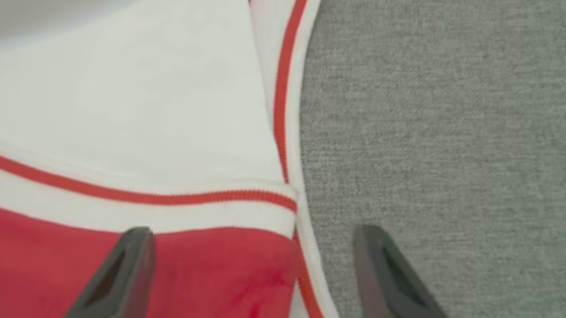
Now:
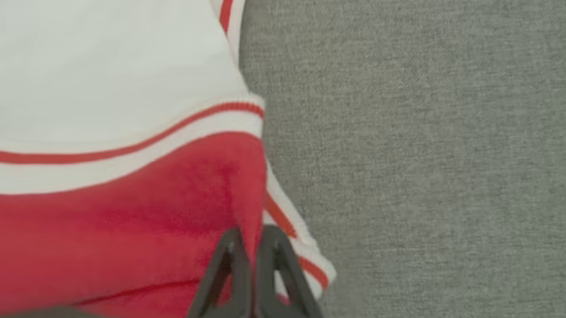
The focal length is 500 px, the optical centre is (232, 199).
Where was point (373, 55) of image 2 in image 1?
[471, 154]
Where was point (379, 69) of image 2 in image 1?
[479, 172]
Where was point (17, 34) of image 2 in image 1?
[35, 110]
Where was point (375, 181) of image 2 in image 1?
out of view
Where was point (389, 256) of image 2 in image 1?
out of view
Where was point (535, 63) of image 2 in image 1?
out of view
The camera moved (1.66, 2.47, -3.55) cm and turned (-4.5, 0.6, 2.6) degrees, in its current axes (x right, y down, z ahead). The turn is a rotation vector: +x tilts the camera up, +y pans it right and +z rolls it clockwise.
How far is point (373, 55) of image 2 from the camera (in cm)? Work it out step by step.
Same point in image 1: (471, 154)
Lens distortion: small
With the camera's turn undone = (471, 154) rotated by (4.5, -0.6, -2.6) degrees = (464, 104)
Shift in x = 464 - 373 = 91 px
Pixels from centre = 464 - 232 = 232 px
Depth = (focal length * move right - pixels from centre * move ahead) / shift = (500 * 1.66 - 232 * (-3.55)) / 91 = (830 - (-823.6)) / 91 = 1653.6 / 91 = 18.2 cm
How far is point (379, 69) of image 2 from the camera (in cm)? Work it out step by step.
Same point in image 1: (479, 172)
Lens distortion: small
With the camera's turn undone = (479, 172) rotated by (4.5, -0.6, -2.6) degrees = (472, 121)
Shift in x = 472 - 379 = 93 px
Pixels from centre = 472 - 232 = 240 px
Depth = (focal length * move right - pixels from centre * move ahead) / shift = (500 * 1.66 - 240 * (-3.55)) / 93 = (830 - (-852)) / 93 = 1682 / 93 = 18.1 cm
